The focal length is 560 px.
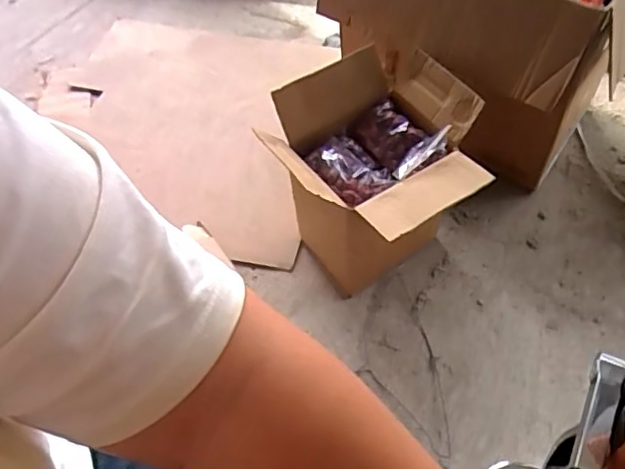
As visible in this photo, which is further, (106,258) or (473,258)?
(473,258)

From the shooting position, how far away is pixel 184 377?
24.8cm

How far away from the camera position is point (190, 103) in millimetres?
1641

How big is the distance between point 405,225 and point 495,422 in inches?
17.55

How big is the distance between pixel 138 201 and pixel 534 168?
114.6 cm

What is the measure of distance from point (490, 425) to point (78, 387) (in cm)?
97.5

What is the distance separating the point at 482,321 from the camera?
118.6 centimetres

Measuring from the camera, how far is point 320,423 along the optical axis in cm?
26.0

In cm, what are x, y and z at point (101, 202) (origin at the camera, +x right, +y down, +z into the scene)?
(-8.2, -1.3, 23.8)

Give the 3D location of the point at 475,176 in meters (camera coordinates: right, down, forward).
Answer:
(0.295, -0.104, 0.984)

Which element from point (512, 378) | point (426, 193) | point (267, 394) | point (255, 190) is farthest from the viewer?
point (255, 190)

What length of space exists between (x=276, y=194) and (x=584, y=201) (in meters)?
0.777

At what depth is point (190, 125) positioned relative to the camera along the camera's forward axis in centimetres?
158.9

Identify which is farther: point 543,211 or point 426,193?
point 543,211

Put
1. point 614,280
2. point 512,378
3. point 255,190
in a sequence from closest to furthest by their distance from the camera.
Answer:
point 512,378 → point 614,280 → point 255,190

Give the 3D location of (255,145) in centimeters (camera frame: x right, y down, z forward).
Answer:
(-13.9, -22.6, 145.5)

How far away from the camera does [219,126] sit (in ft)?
5.020

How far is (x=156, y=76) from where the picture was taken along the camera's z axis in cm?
172.8

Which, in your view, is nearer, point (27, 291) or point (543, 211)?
point (27, 291)

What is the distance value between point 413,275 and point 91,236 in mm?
1079

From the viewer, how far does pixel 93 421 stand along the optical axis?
0.823 ft

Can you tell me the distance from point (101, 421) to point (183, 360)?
0.042 metres

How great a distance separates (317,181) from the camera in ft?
3.188
